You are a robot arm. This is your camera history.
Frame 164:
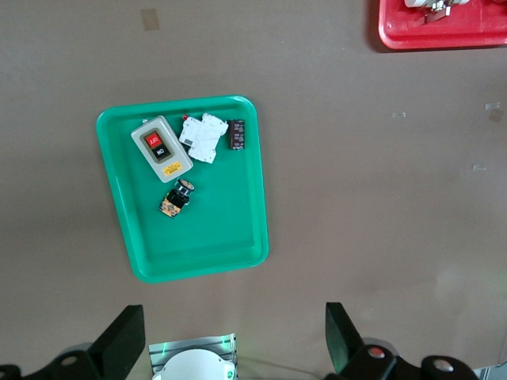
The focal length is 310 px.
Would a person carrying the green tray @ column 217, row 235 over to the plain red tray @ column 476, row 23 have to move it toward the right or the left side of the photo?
Right
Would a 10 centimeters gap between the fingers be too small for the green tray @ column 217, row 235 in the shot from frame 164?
Yes
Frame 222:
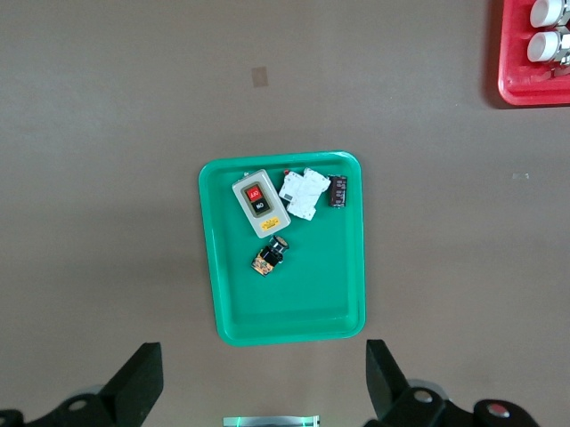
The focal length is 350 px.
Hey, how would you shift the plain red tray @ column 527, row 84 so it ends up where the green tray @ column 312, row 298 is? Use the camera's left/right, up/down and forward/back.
Left by 35.1 centimeters, then down by 36.9 centimeters, then forward by 6.8 centimeters
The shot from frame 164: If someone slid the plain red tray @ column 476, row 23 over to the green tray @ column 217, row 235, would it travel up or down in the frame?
Down
